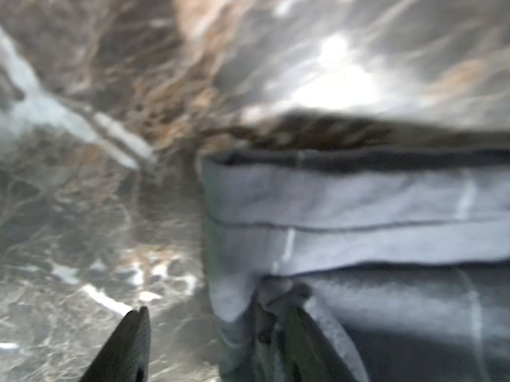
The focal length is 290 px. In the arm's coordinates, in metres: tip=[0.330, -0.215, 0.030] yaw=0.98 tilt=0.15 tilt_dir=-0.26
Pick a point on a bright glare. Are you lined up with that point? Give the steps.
Bright glare: at (339, 76)
Where the gripper would land: (222, 319)
Error right in the picture ≈ 0.025 m
Error up in the picture ≈ 0.074 m
Picture right, in the arm's axes = (cos(yaw), sin(yaw)) = (cos(0.98), sin(0.98)) = (0.557, 0.830)
Picture up, in the arm's axes = (-sin(yaw), cos(yaw)) = (-0.830, 0.557)
Move = error right × picture right + error up × picture up = 0.025 × (0.557, 0.830) + 0.074 × (-0.830, 0.557) = (-0.047, 0.062) m
New position = tip + move = (0.330, -0.215) + (-0.047, 0.062) = (0.283, -0.153) m
Length of the move = √((-0.047)² + 0.062²) = 0.078 m
Lined up (within 0.02 m)? 0.078 ≥ 0.02, so no
